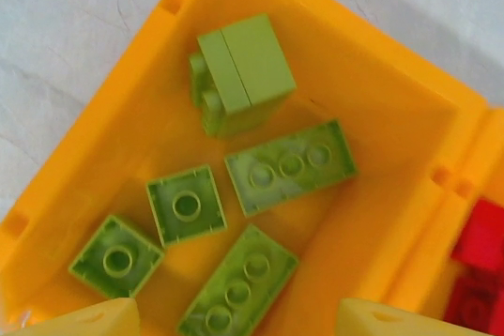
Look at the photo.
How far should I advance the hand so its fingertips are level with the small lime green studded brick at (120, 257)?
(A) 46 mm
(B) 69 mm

B

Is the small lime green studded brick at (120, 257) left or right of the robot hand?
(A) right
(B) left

B

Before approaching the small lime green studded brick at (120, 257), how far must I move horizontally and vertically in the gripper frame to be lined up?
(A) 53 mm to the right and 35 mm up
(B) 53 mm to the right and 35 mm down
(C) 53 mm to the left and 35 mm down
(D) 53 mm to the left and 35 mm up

C

